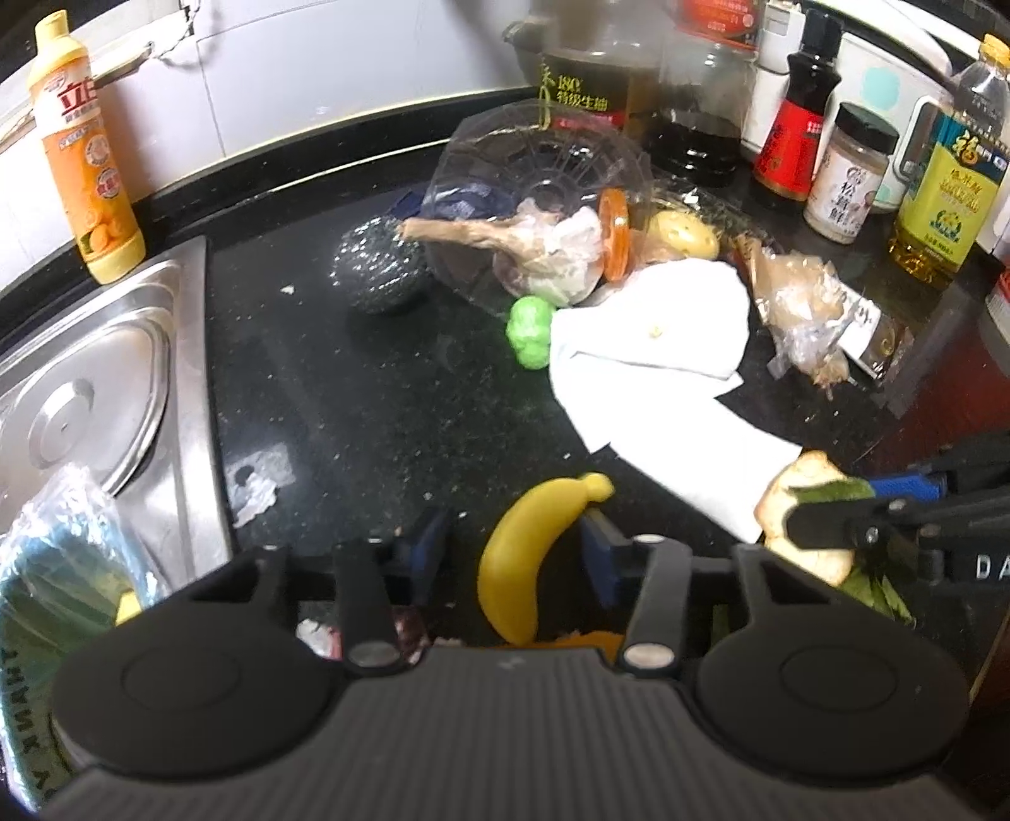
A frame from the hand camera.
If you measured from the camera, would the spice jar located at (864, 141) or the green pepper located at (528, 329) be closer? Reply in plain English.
The spice jar located at (864, 141) and the green pepper located at (528, 329) differ in depth, and the closer of them is the green pepper.
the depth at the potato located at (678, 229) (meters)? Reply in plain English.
The potato located at (678, 229) sits 0.255 m from the camera.
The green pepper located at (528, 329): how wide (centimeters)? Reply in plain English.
The green pepper located at (528, 329) is approximately 1.9 cm in width.
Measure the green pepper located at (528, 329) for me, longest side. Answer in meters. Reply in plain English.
The overall length of the green pepper located at (528, 329) works out to 0.032 m.
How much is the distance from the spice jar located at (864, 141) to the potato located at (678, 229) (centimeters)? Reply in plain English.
The spice jar located at (864, 141) and the potato located at (678, 229) are 20.3 cm apart.
